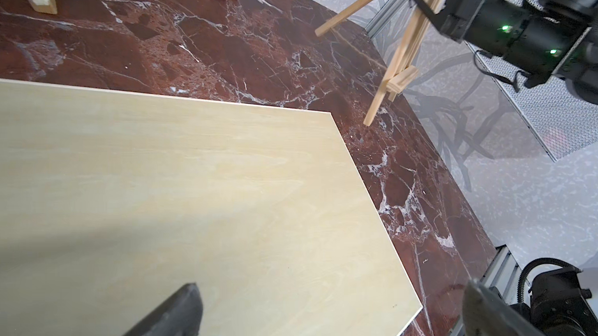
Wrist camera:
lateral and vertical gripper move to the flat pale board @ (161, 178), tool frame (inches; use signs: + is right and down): -5.6, 1.3
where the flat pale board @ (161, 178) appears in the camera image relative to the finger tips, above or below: above
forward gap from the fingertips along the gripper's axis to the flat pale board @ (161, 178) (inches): 4.8
